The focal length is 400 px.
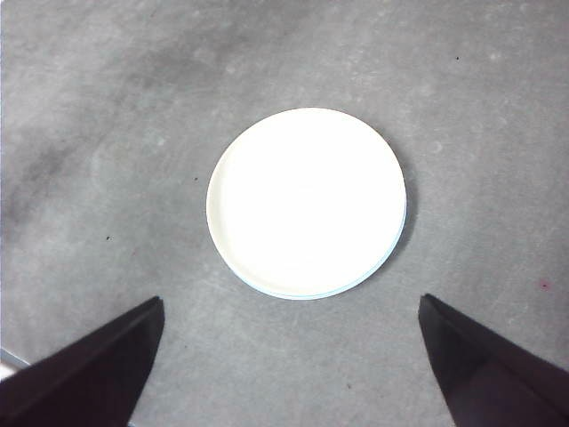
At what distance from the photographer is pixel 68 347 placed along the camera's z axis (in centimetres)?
9.1

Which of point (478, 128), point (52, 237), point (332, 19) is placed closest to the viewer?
point (478, 128)

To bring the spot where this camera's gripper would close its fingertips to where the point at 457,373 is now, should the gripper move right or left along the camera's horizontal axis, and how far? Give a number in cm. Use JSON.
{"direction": "right", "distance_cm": 4.0}

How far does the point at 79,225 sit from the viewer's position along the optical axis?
1.593ft

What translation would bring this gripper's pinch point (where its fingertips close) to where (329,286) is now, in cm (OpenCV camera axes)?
(3.5, 4.1, 25.4)

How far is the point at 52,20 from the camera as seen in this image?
0.682 m

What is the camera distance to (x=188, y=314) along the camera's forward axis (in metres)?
0.411

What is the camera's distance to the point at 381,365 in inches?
13.97

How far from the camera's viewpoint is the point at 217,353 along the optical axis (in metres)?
0.389

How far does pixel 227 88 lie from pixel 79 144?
213 mm

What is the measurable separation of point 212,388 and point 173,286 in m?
0.112

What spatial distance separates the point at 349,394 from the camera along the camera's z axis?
1.147 feet

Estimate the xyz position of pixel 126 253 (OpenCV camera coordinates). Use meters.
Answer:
(-0.187, 0.047, 0.455)

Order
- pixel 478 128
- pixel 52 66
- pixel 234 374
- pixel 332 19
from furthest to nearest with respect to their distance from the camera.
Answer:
pixel 52 66
pixel 332 19
pixel 478 128
pixel 234 374

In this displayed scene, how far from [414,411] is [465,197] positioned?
0.207 m

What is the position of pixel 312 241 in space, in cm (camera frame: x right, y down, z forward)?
(2.2, 3.0, 41.4)

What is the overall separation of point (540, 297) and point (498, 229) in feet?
0.227

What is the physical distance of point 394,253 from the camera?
1.300 ft

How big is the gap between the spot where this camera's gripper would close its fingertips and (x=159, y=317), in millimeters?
41

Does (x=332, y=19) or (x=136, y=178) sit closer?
(x=136, y=178)

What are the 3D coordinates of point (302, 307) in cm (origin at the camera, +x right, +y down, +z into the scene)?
(1.1, 9.3, 39.2)

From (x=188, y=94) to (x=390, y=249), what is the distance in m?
0.343

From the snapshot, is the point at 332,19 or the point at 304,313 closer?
the point at 304,313

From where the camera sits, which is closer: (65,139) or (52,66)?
(65,139)

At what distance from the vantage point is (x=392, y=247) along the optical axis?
0.377 meters

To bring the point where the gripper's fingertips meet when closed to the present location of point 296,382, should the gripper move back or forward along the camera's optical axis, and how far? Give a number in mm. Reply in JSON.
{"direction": "forward", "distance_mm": 240}

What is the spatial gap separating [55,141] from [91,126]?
5.4 centimetres
